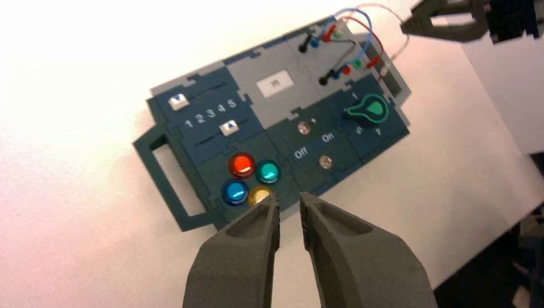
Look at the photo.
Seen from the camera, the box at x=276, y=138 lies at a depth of 36.8cm.
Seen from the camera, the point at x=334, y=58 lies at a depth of 42.2cm.
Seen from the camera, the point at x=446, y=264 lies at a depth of 48.8cm.
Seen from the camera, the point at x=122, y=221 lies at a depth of 37.3cm.
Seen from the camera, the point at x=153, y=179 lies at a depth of 31.6cm.
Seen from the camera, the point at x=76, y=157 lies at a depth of 37.4cm.
